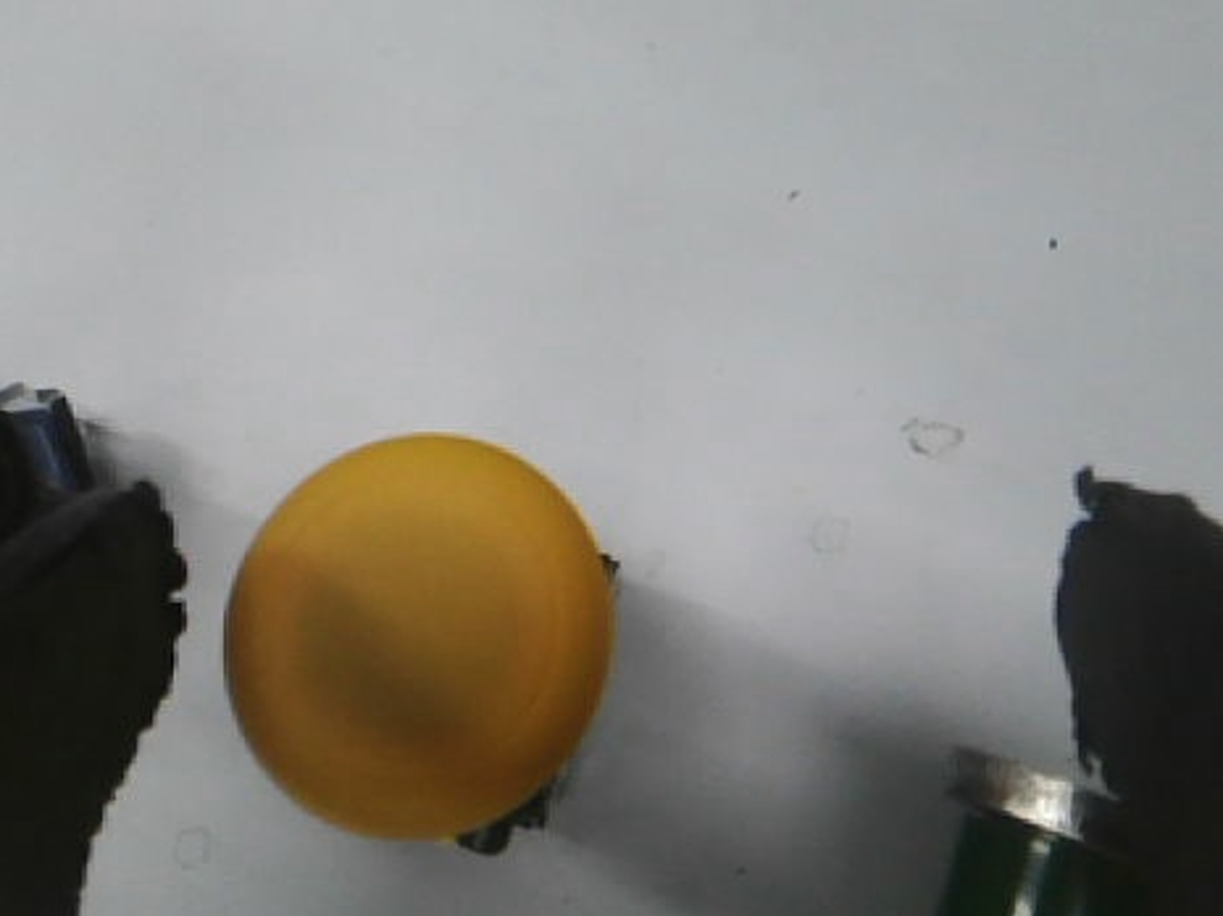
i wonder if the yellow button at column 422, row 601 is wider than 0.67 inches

Yes.

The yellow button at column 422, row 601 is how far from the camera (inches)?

5.0 inches.

